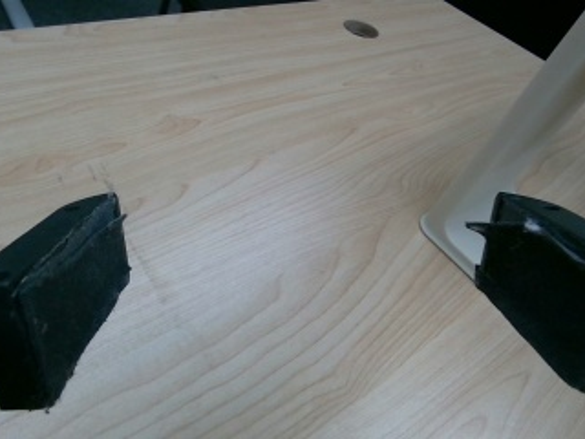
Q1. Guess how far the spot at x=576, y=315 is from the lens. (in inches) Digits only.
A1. 2.8

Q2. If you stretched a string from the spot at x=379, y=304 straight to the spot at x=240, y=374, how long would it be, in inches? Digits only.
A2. 4.0

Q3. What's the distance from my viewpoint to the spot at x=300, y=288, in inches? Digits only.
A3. 9.9

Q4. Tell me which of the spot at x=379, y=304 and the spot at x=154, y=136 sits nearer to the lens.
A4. spot at x=379, y=304

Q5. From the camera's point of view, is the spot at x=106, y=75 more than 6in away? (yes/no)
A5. yes

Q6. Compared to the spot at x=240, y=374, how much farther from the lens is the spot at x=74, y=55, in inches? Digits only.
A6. 5.6

